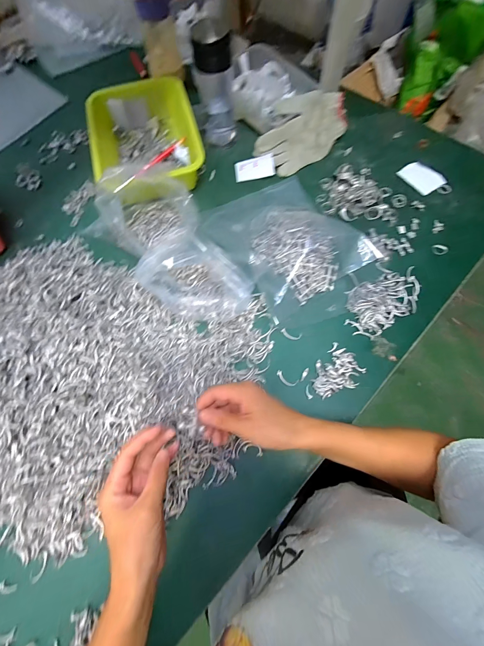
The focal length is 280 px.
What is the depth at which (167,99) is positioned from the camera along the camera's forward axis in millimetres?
580

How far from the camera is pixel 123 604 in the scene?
9.13 inches

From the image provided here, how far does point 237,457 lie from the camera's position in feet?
1.271

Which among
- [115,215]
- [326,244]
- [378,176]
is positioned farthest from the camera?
[378,176]

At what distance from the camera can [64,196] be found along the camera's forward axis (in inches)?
22.27

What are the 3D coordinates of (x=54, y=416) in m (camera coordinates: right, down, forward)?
(-0.255, 0.127, 0.383)

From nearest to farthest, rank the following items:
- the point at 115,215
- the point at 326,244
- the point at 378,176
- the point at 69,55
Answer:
the point at 115,215, the point at 326,244, the point at 378,176, the point at 69,55

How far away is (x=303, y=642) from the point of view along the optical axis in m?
0.183

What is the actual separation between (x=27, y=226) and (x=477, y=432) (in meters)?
1.504

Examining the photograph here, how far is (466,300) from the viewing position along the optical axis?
1.275m

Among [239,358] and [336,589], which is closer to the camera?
[336,589]

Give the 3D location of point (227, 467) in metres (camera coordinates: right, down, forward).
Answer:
(-0.020, 0.196, 0.383)

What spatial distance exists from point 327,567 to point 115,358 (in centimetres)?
35.1

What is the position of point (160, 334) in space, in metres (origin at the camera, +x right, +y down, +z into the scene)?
(-0.133, 0.018, 0.456)

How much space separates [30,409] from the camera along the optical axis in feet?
1.236

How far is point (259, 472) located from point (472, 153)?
2.352 ft

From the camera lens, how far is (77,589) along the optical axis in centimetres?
34.5

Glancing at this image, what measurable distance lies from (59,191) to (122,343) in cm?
37.6

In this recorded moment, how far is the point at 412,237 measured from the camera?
0.498 m

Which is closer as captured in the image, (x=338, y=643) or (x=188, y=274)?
(x=338, y=643)

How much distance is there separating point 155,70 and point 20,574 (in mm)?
928

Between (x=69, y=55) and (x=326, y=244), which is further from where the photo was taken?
(x=69, y=55)

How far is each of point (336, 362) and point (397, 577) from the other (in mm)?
266
